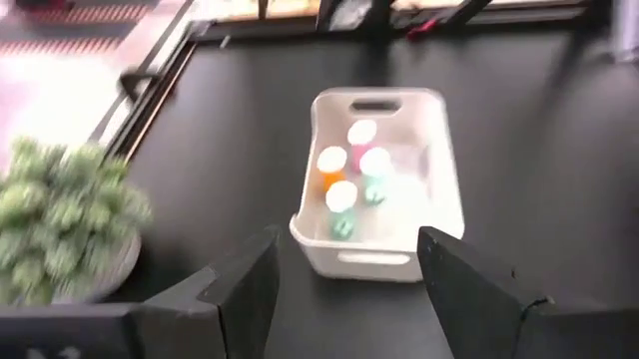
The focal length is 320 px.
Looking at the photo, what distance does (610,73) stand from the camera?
464 millimetres

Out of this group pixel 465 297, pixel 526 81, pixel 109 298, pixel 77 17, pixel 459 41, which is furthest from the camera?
pixel 77 17

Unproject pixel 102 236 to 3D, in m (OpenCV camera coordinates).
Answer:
(-0.187, 0.046, 0.272)

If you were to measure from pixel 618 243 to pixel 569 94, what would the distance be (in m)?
0.23

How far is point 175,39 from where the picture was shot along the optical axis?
617 millimetres

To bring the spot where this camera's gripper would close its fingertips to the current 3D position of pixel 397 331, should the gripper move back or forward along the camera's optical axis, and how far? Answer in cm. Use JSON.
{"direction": "forward", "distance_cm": 17.8}

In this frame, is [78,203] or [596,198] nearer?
[78,203]

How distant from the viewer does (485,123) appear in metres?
0.43

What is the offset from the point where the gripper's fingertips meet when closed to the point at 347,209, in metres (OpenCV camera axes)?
(0.014, 0.006, 0.191)

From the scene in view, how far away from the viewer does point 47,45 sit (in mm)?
2397

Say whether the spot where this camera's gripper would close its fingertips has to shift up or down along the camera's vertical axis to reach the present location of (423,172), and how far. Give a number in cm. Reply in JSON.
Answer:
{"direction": "up", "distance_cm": 3.2}

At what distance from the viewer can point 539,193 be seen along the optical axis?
1.170 ft

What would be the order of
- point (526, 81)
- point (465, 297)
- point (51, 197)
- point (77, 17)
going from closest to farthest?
point (465, 297) < point (51, 197) < point (526, 81) < point (77, 17)

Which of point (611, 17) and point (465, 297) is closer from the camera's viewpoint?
point (465, 297)

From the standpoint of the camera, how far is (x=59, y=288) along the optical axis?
26.6cm

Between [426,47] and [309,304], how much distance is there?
0.46 meters

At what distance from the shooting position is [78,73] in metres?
2.13

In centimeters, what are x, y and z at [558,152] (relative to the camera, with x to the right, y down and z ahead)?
(28.6, -3.7, 38.8)

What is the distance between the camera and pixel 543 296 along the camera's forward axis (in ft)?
0.20

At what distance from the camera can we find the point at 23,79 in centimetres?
214.9

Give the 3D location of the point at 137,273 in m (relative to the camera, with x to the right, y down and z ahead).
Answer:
(-0.199, 0.098, 0.345)

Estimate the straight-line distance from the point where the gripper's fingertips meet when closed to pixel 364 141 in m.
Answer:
0.25

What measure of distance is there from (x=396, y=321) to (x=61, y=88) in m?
2.57

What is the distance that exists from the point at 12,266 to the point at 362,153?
331 millimetres

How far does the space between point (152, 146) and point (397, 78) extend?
1.252 feet

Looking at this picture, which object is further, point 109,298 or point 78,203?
point 109,298

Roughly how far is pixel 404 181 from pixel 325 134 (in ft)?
0.36
